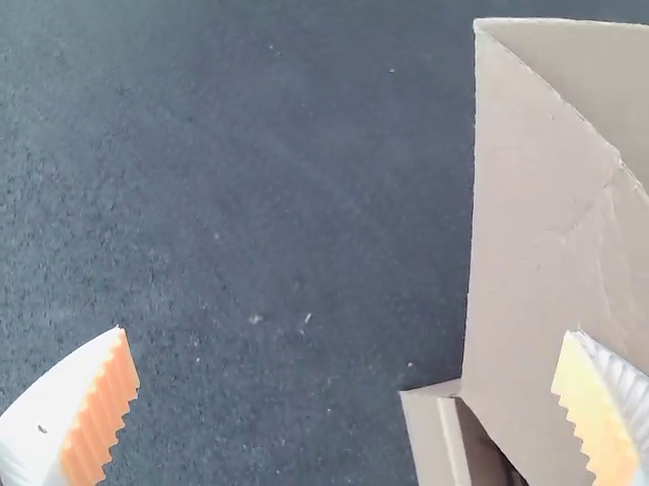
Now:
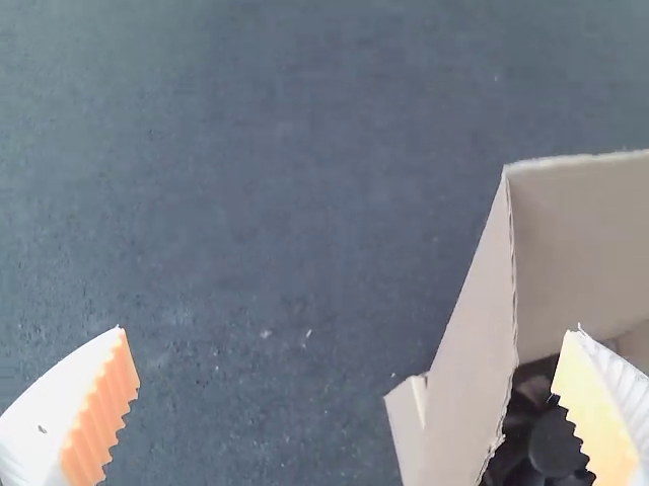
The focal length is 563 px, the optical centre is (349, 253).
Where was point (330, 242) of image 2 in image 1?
[330, 207]
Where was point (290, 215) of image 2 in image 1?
[282, 176]
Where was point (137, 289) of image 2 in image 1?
[106, 270]
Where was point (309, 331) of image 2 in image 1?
[309, 315]
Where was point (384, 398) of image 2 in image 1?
[400, 393]
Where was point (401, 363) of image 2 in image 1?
[419, 351]
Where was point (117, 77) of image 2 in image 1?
[85, 30]
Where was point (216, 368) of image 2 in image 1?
[197, 359]
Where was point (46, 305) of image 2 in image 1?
[7, 292]
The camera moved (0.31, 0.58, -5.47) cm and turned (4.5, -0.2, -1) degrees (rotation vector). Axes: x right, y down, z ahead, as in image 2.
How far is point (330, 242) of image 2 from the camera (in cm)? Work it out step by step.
Same point in image 1: (330, 207)
Lens distortion: small
Without the rotation = (330, 207) rotated by (-4.5, 0.2, 1) degrees = (332, 251)
Parallax in y = 251 - 242 = 9 px, too small to triangulate
Estimated depth: about 35.0 cm
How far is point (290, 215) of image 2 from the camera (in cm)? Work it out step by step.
Same point in image 1: (282, 176)
Lens distortion: small
Without the rotation = (282, 176) rotated by (-4.5, 0.2, 1) degrees = (285, 220)
Parallax in x = 285 - 290 = -5 px, too small to triangulate
Estimated depth: about 35.4 cm
